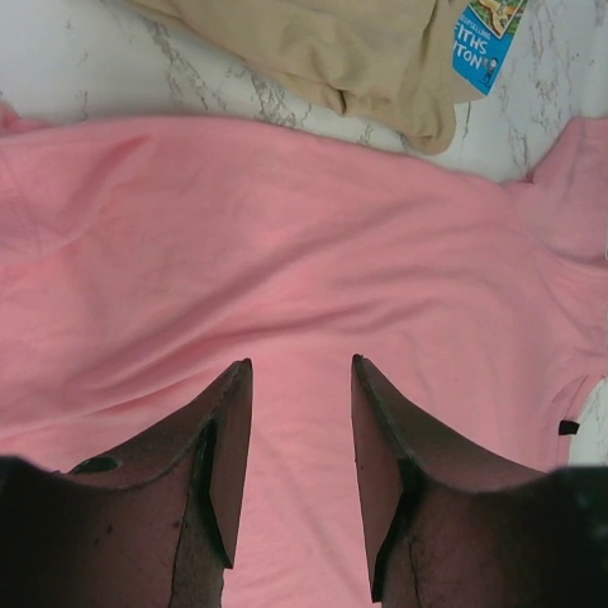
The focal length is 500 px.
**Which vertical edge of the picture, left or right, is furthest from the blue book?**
Left

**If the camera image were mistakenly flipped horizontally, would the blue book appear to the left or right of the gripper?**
Left

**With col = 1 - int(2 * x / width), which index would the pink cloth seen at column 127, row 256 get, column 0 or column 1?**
Column 1

